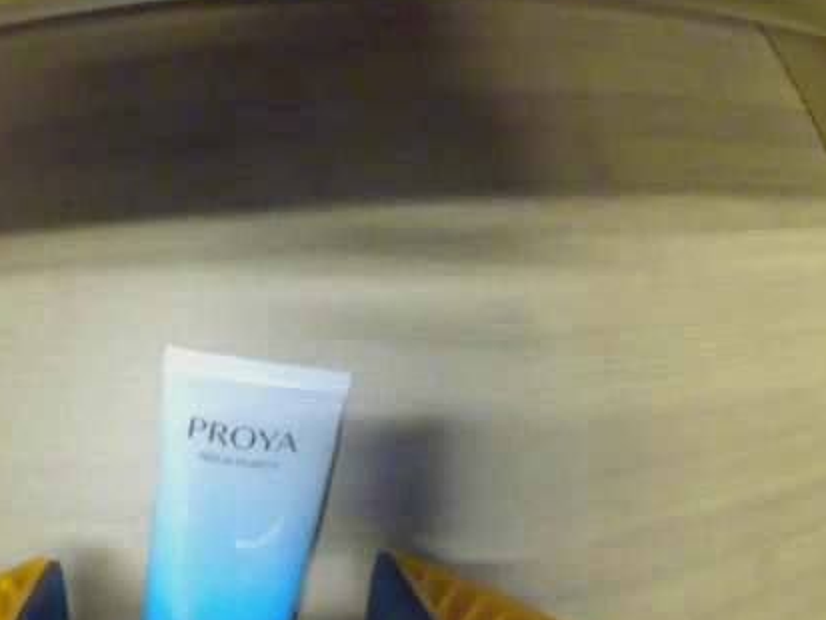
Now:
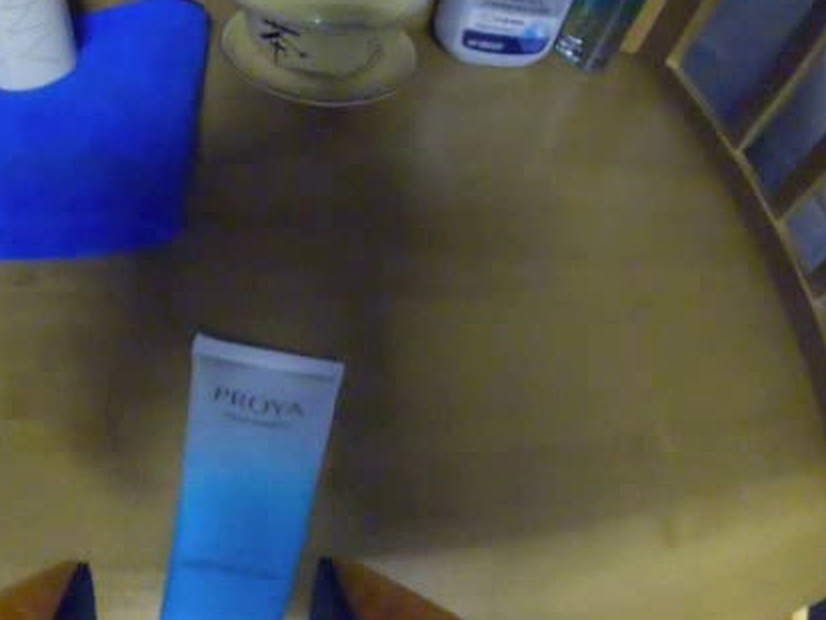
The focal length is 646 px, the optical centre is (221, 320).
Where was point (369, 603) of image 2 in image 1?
on the gripper
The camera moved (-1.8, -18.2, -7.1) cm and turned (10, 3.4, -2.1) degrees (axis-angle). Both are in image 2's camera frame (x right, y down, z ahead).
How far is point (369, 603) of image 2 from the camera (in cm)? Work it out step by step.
Same point in image 1: it moves with the camera, so can't triangulate
Depth by eye: about 12.1 cm
